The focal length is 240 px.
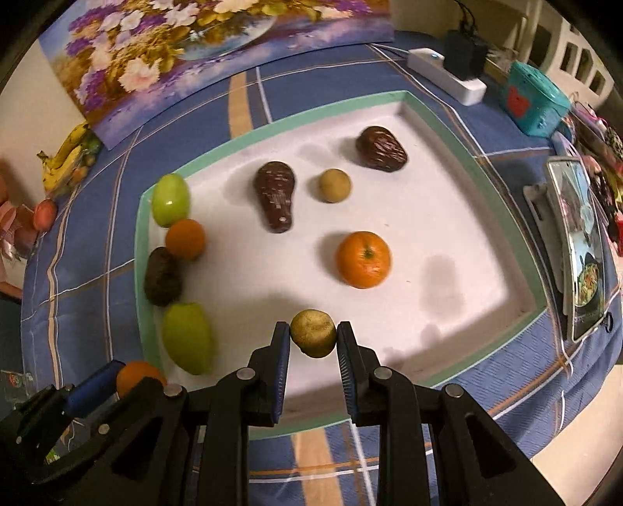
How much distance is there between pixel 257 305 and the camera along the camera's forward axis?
0.548 ft

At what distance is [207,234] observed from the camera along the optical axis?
19.2 centimetres

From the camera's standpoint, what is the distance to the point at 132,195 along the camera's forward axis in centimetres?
23.5

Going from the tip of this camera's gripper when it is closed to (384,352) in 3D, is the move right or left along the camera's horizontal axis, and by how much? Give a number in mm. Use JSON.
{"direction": "right", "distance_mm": 47}

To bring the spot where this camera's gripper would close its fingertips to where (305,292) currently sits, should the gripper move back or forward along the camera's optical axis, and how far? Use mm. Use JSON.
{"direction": "forward", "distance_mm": 35}

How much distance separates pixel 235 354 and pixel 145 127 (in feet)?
1.36

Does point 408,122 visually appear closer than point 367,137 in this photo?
No

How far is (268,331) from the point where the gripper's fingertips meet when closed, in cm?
4.4

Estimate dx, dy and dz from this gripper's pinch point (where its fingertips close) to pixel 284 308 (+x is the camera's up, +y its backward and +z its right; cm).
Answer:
(0.8, -3.4, -1.9)

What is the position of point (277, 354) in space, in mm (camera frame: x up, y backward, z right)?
(-35, -90, -13)

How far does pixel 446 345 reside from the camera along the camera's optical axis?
0.14 metres

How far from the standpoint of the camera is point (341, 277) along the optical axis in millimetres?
163

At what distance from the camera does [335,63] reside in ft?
0.81

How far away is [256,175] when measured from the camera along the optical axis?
0.549 ft

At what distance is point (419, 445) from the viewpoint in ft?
0.14

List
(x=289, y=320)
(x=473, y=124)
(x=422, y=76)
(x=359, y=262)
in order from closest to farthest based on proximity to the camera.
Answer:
(x=359, y=262)
(x=289, y=320)
(x=473, y=124)
(x=422, y=76)

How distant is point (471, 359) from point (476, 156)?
7.28 inches

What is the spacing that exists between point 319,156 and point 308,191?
3.9 cm

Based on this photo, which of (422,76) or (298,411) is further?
(422,76)

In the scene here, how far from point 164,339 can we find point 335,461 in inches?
5.75

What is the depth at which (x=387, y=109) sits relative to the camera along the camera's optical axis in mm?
193

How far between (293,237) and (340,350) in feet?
0.32

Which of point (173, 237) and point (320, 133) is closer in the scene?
point (173, 237)

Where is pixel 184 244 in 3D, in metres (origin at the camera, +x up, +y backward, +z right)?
(0.018, -0.166, -0.097)

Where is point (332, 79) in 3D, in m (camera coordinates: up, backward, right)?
(0.236, -0.232, 0.028)

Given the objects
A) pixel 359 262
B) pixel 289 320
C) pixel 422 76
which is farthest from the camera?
pixel 422 76

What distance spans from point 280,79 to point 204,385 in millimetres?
359
